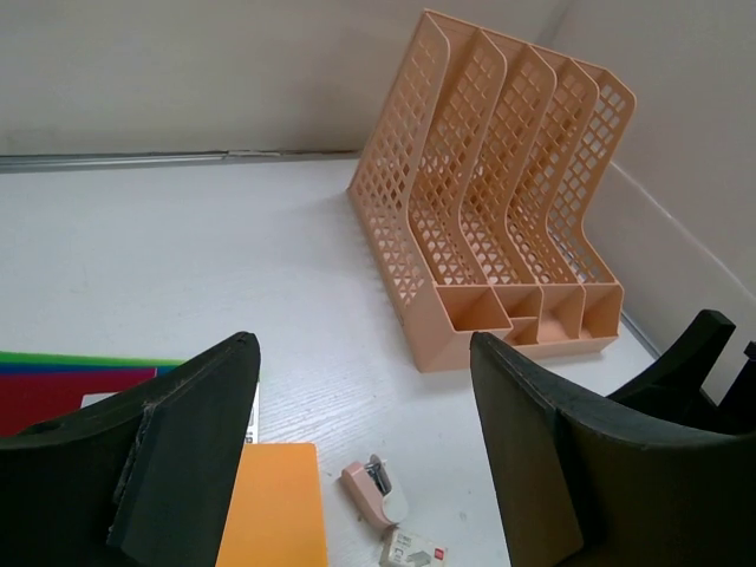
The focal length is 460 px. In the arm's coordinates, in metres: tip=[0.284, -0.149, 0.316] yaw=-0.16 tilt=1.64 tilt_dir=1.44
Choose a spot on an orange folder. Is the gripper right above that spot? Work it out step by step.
Orange folder: pixel (274, 520)
Where the gripper would land: (244, 551)
Gap right in the image: about 0.019 m
Gap up in the image: about 0.022 m
Image right, in the arm's axes = (cos(yaw), sin(yaw)) = (cos(-0.16), sin(-0.16)) = (0.987, -0.159)
Image up, in the arm's axes = (-sin(yaw), cos(yaw)) = (0.159, 0.987)
Move = gap right * image right + gap up * image up = 0.019 * (0.987, -0.159) + 0.022 * (0.159, 0.987) = (0.022, 0.019) m
New position = tip + move = (0.284, -0.149) + (0.022, 0.019) = (0.306, -0.130) m
Distance to move = sqrt(0.022^2 + 0.019^2) = 0.029 m
Lined up (within 0.02 m)? 0.029 >= 0.02, so no
